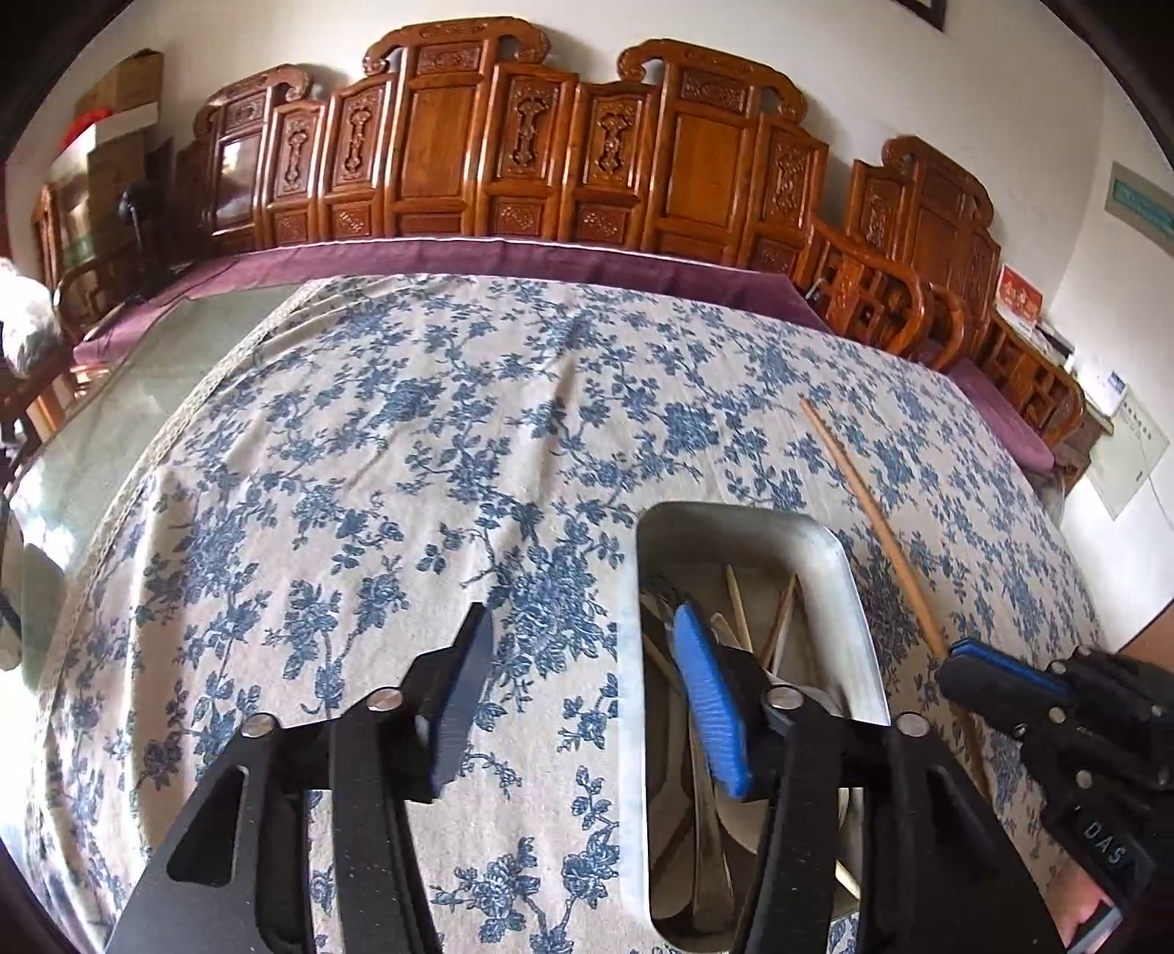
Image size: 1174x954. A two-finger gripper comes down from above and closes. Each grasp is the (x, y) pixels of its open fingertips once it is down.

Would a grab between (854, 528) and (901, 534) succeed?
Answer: Yes

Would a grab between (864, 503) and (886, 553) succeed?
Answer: No

